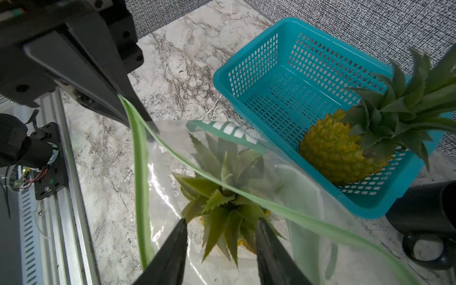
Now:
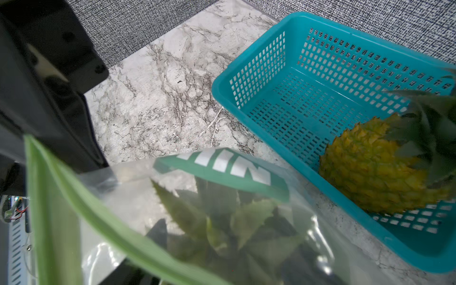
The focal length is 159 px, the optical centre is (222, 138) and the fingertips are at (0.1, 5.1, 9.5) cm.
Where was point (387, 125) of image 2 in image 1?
[345, 114]
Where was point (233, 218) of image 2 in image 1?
[235, 162]
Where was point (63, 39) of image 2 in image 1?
[122, 36]
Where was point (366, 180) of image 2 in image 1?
[329, 156]
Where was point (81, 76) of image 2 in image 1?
[128, 61]
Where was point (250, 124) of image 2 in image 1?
[245, 111]
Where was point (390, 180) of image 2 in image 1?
[345, 154]
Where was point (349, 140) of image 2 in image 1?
[320, 126]
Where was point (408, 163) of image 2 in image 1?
[355, 140]
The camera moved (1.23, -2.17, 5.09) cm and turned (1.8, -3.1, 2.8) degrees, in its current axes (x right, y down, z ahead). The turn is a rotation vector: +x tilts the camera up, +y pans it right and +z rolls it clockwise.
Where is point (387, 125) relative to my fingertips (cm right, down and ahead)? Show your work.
In image 1: (345, 114)
Lens distortion: small
Corrected for the turn = (345, 114) rotated by (-1.8, 3.1, -2.8) degrees = (357, 112)
Disparity in x = 357 − 387 = -30 px
Pixels from centre = 357 − 222 = 135 px
Depth = (focal length × move right − pixels from centre × move ahead) / disparity = (159 × 1.23 − 135 × 5.09) / (-30) = (195.57 − 687.15) / (-30) = -491.58 / (-30) = 16.4 cm
Right of the camera ≈ 17.1 cm
Down from the camera ≈ -1.2 cm
From the fingertips = (right, down, depth) − fingertips = (17.1, -1.2, 16.4) − (0.1, 5.1, 9.5) = (17.0, -6.3, 6.9) cm
If I closed now, would that point be between the fingertips? no
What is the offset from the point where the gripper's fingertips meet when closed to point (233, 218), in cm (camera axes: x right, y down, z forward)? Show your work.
In image 1: (235, 162)
Lens distortion: small
Corrected for the turn = (235, 162) rotated by (-1.8, 3.1, -2.8) degrees = (245, 166)
Disparity in y = 166 − 218 = -52 px
Pixels from centre = 166 − 138 = 28 px
Depth = (focal length × move down − pixels from centre × move ahead) / disparity = (159 × (-2.17) − 28 × 5.09) / (-52) = (-345.03 − 142.52) / (-52) = -487.55 / (-52) = 9.4 cm
Right of the camera ≈ 0.7 cm
Down from the camera ≈ 4.4 cm
From the fingertips = (right, down, depth) − fingertips = (0.7, 4.4, 9.4) − (0.1, 5.1, 9.5) = (0.6, -0.7, -0.1) cm
If I closed now, would that point be between the fingertips? yes
